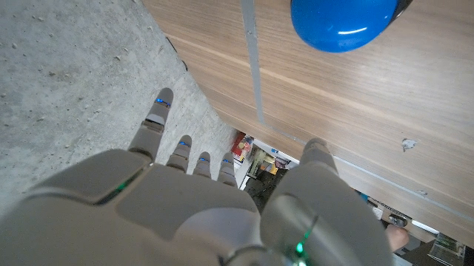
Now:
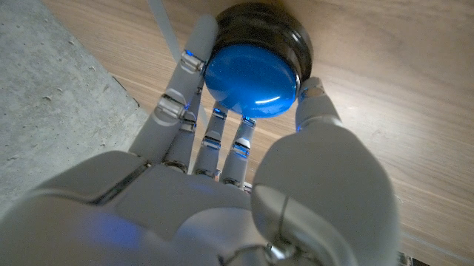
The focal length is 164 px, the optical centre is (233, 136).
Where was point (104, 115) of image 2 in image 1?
[159, 77]
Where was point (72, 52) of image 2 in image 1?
[134, 11]
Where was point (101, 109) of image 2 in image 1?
[157, 71]
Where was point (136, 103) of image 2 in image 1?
[184, 67]
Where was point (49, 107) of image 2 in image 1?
[119, 67]
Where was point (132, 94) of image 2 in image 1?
[182, 57]
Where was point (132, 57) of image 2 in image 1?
[192, 12]
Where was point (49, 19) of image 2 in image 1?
out of view
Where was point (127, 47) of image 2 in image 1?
[190, 0]
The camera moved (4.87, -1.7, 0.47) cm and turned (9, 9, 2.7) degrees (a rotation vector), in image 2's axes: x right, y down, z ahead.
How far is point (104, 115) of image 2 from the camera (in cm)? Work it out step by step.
Same point in image 1: (159, 77)
Lens distortion: small
Corrected for the turn = (159, 77) rotated by (-9, -9, -2.7) degrees = (127, 105)
Parallax in x = 127 − 104 = 23 px
Pixels from centre = 127 − 233 = -106 px
Depth = (focal length × move right − pixels from centre × move ahead) / parallax = (164 × 4.87 − (-106) × 0.47) / 23 = (798.68 − (-49.82)) / 23 = 848.5 / 23 = 36.9 cm
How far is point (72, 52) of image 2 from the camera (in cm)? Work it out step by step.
Same point in image 1: (134, 11)
Lens distortion: small, but non-square pixels can throw off triangulation
Depth by eye ≈ 28.5 cm
